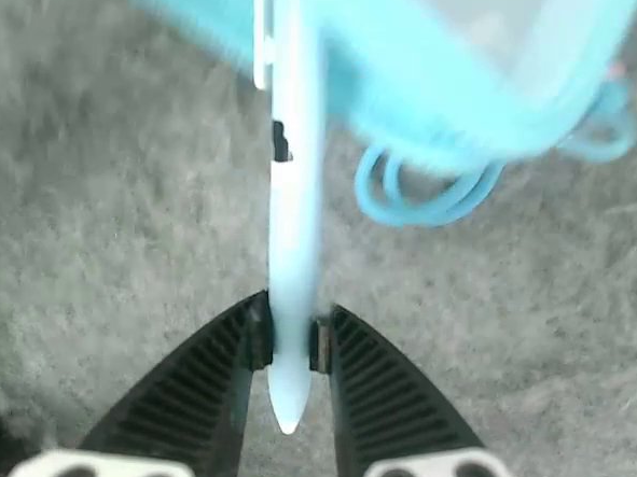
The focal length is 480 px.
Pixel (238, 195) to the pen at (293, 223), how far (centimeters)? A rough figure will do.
10
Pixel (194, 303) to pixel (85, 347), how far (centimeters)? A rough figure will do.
6
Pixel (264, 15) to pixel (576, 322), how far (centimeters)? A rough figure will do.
20
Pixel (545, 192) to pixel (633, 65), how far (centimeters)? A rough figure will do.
6
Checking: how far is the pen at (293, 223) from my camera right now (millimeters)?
110
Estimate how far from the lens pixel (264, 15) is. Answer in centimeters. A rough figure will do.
9
